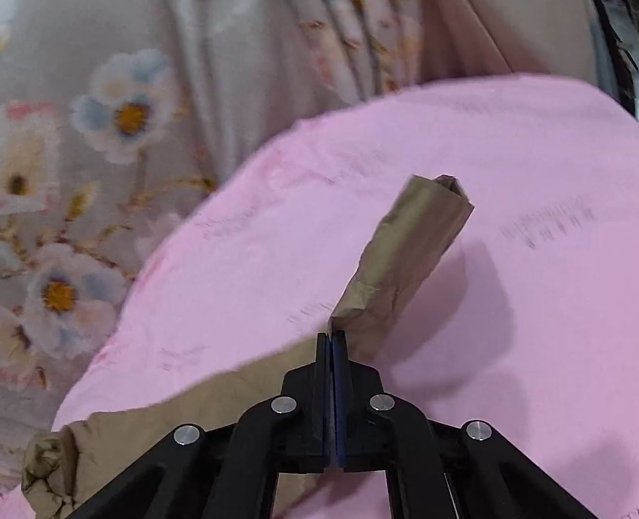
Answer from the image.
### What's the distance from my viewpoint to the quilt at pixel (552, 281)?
6.6 inches

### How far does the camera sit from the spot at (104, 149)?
13.8 inches

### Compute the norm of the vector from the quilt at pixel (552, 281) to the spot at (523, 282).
0.9 inches

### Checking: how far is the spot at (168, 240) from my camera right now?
18.8 inches

